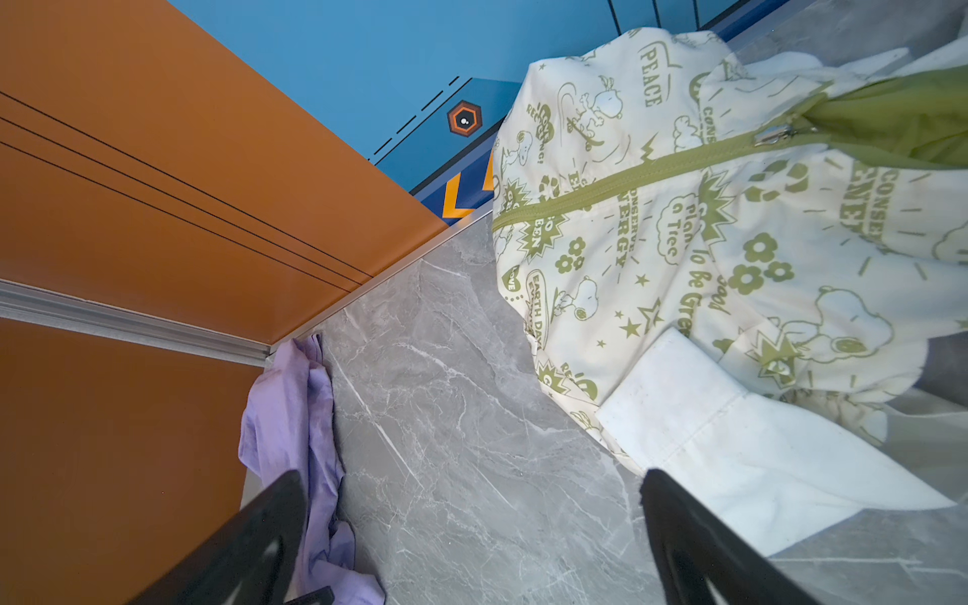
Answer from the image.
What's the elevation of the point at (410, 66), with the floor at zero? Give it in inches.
8 in
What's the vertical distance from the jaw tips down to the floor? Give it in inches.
10 in
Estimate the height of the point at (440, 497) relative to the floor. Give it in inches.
0 in
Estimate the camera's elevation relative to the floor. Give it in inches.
14 in
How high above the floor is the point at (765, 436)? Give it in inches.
3 in
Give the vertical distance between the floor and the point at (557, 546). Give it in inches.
0 in
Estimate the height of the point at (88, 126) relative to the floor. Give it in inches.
15 in
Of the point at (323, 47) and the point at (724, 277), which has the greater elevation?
The point at (323, 47)
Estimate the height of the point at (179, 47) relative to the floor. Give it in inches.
14 in
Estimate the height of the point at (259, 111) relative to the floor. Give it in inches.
11 in
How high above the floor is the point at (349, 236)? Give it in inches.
3 in
